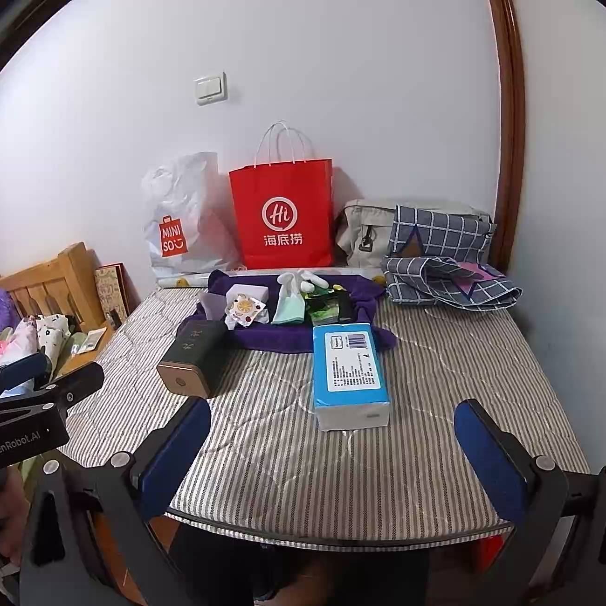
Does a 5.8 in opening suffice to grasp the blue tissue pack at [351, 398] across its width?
Yep.

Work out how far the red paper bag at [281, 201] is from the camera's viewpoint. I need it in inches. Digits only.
24.2

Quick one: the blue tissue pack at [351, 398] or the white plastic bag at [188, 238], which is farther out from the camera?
white plastic bag

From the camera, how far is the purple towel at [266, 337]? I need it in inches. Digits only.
18.5

